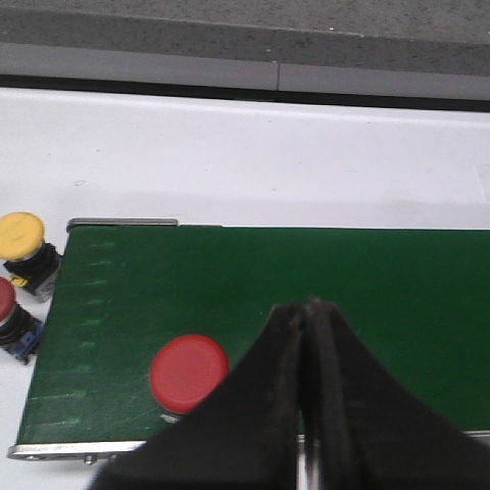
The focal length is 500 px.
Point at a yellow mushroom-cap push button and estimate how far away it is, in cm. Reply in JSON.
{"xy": [14, 240], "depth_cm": 34.7}
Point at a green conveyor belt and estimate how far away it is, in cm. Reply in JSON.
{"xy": [452, 306], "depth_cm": 35.8}
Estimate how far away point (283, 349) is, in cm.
9.3
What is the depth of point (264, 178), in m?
0.488
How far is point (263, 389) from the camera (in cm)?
7.8
